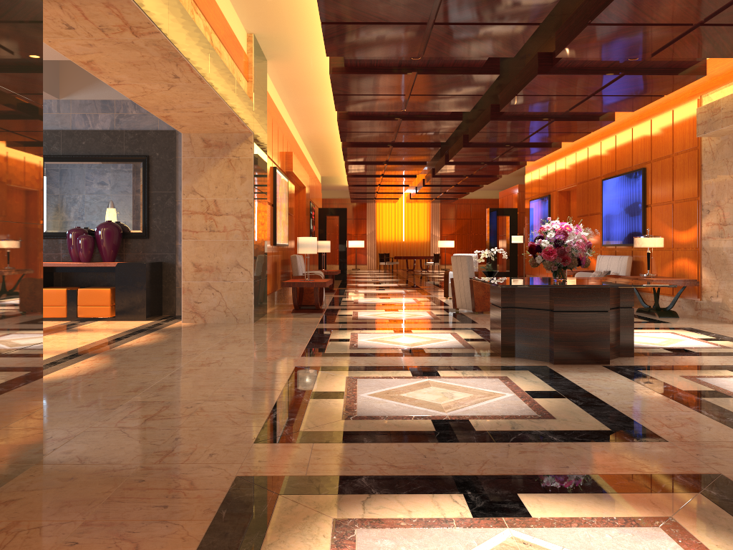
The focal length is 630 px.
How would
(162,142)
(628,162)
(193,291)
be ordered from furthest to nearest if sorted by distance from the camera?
(628,162) > (162,142) > (193,291)

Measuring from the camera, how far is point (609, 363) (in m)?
5.86

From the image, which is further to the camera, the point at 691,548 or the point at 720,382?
the point at 720,382

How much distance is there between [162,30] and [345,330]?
4.59m

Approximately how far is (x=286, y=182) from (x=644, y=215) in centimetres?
705

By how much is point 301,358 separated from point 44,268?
571cm

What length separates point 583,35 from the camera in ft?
21.6

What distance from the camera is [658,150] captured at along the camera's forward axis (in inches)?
445

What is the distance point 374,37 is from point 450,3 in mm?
1136

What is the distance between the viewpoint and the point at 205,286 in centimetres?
915

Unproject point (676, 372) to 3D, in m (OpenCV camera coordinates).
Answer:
(2.69, 1.06, 5.51)

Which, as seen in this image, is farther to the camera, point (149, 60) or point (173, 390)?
point (149, 60)

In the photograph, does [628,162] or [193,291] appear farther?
[628,162]

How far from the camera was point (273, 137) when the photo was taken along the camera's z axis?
11.6 metres

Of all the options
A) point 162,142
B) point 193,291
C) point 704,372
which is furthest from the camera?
point 162,142

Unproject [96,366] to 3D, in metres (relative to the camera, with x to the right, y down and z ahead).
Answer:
(-2.46, 1.06, 5.77)

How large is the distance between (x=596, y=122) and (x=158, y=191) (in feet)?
24.7

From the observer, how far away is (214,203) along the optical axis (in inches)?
360

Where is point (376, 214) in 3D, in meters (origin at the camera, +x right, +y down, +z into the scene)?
(0.55, -1.85, 33.41)

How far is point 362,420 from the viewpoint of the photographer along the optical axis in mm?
3941

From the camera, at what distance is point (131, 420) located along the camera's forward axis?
3.96 metres

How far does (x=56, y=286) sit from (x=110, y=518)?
8.63 meters

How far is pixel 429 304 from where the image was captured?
12.4m
